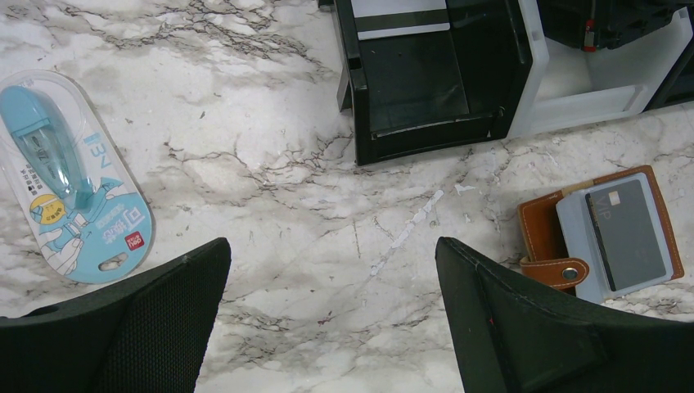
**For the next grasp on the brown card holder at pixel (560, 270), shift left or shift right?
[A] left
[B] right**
B

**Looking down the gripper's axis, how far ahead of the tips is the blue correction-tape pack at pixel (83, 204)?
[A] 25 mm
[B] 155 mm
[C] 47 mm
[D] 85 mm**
D

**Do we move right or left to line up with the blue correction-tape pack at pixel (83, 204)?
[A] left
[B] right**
A

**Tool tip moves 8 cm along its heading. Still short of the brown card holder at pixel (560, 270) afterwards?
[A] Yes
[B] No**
B

